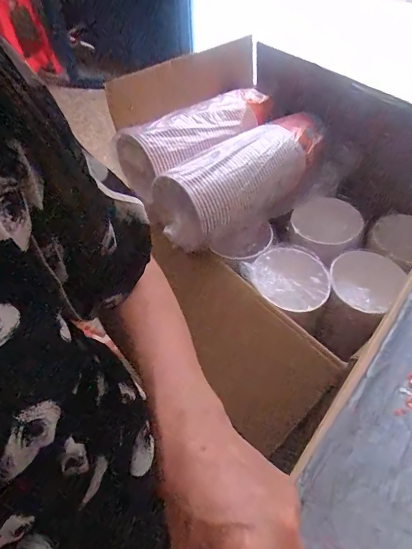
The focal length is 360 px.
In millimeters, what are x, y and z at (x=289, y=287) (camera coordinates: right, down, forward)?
(173, 26, 741)

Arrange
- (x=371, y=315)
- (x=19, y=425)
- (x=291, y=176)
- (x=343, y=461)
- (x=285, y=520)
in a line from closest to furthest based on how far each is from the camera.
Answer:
(x=285, y=520) → (x=19, y=425) → (x=343, y=461) → (x=371, y=315) → (x=291, y=176)

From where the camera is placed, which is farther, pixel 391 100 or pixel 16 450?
pixel 391 100

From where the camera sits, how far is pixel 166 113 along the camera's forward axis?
81.4cm

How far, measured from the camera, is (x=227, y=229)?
0.727 metres

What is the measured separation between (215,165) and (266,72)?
0.379 metres

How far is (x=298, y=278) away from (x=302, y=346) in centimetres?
15.5

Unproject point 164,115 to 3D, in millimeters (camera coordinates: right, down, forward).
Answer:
(-93, -358, 811)

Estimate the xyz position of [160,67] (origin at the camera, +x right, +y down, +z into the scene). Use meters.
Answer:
(-0.099, -0.446, 0.779)

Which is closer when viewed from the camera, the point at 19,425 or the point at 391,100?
the point at 19,425

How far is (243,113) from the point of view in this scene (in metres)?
0.833

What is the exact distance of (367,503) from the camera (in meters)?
0.339

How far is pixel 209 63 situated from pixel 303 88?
226mm

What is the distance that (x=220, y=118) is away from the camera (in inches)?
32.08

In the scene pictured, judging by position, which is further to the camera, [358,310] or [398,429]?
[358,310]

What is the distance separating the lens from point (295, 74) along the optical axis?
855mm

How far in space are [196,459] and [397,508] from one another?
0.801 feet

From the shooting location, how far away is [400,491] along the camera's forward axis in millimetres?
347

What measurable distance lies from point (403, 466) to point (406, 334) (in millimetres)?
152

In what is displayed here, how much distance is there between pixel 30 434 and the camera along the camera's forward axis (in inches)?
9.56

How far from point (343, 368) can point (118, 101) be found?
0.750 metres

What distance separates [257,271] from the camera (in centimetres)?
74.8

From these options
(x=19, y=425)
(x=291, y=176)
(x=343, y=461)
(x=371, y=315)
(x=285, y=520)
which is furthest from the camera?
(x=291, y=176)
